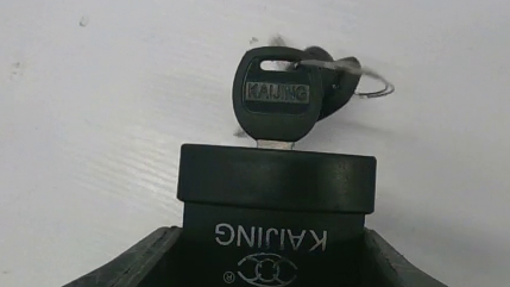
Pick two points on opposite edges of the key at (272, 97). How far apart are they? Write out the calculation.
True span ≈ 2.6 cm
Endpoints: (233, 97), (322, 97)
Span in pixels = 322 - 233 = 89 px
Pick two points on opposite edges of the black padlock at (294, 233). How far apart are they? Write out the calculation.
True span ≈ 5.0 cm
Endpoints: (183, 227), (361, 238)
Span in pixels = sqrt((361 - 183)^2 + (238 - 227)^2) = 178 px
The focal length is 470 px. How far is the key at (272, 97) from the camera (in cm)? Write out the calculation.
Distance from the camera = focal length * true span / span in pixels = 470 * 2.6 / 89 = 13.7 cm
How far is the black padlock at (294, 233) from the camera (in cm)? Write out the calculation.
Distance from the camera = focal length * true span / span in pixels = 470 * 5.0 / 178 = 13.2 cm
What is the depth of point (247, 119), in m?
0.135
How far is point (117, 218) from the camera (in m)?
0.197
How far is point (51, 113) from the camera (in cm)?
20.3
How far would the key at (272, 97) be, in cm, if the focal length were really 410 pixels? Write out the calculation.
Distance from the camera = focal length * true span / span in pixels = 410 * 2.6 / 89 = 12.0 cm
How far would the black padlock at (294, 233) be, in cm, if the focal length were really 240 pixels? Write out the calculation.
Distance from the camera = focal length * true span / span in pixels = 240 * 5.0 / 178 = 6.7 cm
